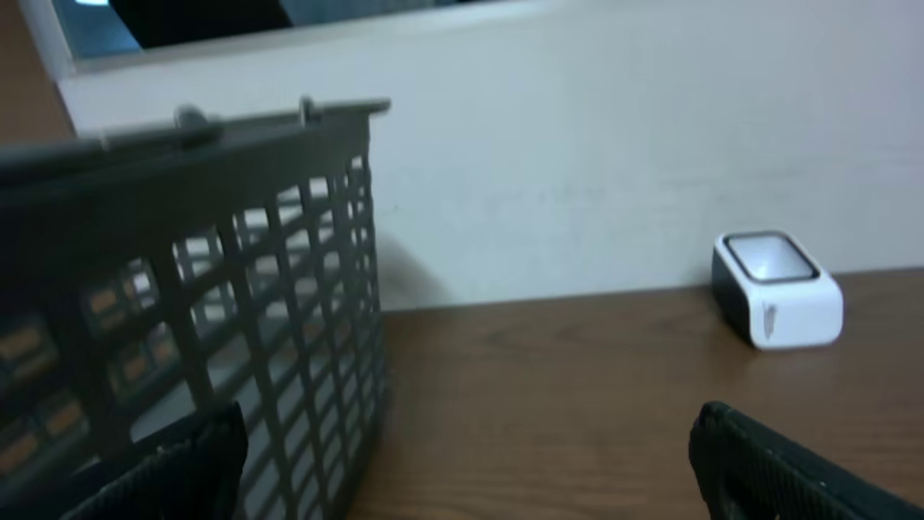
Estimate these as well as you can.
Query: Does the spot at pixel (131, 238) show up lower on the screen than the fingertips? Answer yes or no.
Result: no
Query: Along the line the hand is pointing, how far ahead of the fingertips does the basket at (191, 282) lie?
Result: roughly 79 mm
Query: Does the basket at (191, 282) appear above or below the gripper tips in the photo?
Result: above
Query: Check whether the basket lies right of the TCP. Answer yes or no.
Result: no
